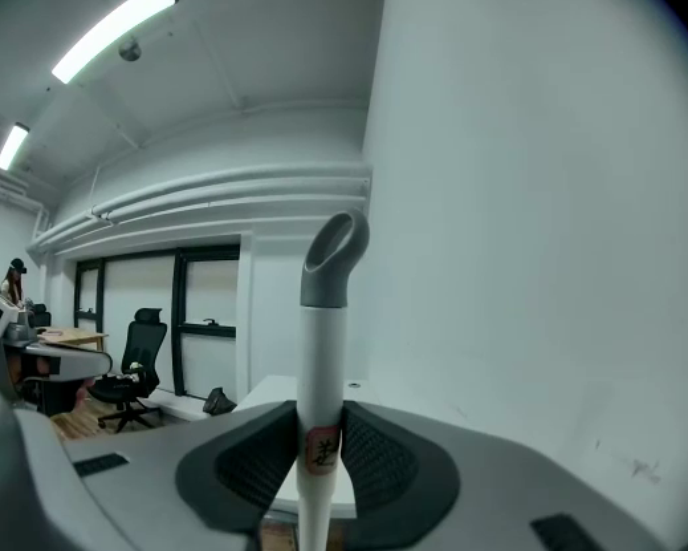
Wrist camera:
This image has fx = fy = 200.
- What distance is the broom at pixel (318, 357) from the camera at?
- 8.2 cm
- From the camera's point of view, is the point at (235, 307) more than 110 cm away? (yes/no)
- Yes
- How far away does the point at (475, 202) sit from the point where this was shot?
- 31.3 cm
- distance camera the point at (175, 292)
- 176.7 cm
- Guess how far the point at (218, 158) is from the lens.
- 165.6 cm
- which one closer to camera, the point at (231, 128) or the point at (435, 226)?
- The point at (435, 226)
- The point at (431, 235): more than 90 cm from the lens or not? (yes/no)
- No
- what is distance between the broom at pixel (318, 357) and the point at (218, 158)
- 233.6 cm
